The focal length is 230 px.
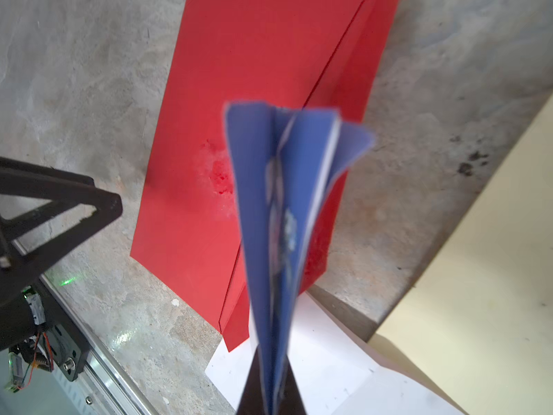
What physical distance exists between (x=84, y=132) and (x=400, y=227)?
0.269 meters

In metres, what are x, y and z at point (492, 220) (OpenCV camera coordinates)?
(0.098, 0.006, 0.111)

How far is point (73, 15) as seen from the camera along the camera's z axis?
19.6cm

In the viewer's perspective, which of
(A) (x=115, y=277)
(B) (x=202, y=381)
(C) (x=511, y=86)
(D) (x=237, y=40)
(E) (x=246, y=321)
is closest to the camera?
(C) (x=511, y=86)

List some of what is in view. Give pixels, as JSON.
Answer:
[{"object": "folded letter", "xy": [279, 201]}]

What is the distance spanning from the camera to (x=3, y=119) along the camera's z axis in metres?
0.263

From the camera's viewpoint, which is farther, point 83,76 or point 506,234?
point 83,76

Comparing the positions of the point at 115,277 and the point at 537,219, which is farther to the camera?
the point at 115,277

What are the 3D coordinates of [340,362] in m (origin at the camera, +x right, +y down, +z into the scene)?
(0.040, 0.091, 0.143)

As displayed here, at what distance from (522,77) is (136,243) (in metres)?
0.258

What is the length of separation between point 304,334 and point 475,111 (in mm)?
142

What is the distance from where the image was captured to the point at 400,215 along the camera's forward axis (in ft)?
0.401

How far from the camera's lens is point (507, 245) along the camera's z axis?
110 mm

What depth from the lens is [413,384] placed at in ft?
0.423

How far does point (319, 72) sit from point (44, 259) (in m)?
0.181

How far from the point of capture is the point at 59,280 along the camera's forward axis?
0.872 feet

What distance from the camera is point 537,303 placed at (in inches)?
4.23

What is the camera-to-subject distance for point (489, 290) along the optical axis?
4.47 inches
